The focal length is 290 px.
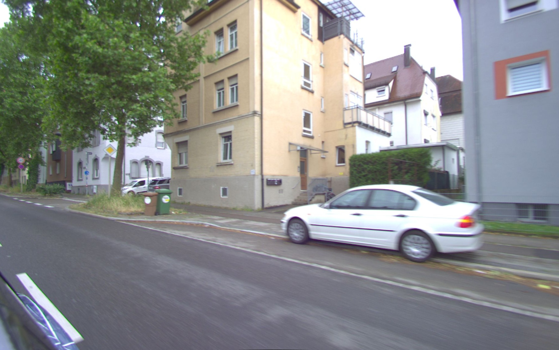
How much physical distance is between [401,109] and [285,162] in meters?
17.6

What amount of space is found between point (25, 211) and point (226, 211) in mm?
10237

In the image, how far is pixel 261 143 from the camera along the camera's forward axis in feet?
52.3

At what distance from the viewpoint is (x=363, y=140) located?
66.1ft

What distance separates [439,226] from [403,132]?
86.0ft

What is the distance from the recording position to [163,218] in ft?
36.6

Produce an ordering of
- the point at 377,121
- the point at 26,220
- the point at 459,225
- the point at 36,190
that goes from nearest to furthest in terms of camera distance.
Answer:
the point at 459,225
the point at 26,220
the point at 377,121
the point at 36,190

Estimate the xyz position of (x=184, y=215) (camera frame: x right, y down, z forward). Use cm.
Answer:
(-385, 171, 1229)

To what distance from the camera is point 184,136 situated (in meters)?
20.5

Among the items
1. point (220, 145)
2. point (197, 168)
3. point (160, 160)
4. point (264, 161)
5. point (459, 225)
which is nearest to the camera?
point (459, 225)

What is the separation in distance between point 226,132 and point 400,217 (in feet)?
44.4

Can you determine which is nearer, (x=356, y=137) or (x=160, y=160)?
(x=356, y=137)

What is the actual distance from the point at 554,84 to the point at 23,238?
674 inches

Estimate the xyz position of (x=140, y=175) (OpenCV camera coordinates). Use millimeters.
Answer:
(-15291, 156, 32908)

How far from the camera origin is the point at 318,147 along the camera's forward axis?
20548 millimetres

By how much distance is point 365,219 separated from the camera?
19.7 feet

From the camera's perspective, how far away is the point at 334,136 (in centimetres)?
2060

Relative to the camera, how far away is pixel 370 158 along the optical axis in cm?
1688

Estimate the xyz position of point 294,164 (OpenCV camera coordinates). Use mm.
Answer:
(1245, -561, 18361)

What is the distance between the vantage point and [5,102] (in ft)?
79.7

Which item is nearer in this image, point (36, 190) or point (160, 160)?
point (36, 190)

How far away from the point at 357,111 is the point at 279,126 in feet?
19.3

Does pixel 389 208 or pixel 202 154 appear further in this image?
pixel 202 154
